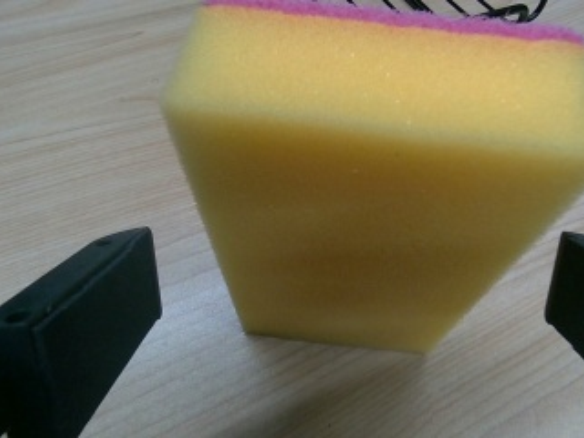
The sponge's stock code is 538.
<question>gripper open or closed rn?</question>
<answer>Open</answer>
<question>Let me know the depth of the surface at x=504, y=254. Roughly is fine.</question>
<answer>Around 80 millimetres.</answer>
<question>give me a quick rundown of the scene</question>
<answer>A yellow sponge with a pink scouring layer is on a light wood-grain surface, with black gripper fingers at the left and right edges. Some black wire is partly visible behind it at the top.</answer>
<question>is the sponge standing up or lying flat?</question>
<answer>The sponge is standing upright on the table.</answer>
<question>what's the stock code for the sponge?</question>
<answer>The sponge's stock code is 538.</answer>
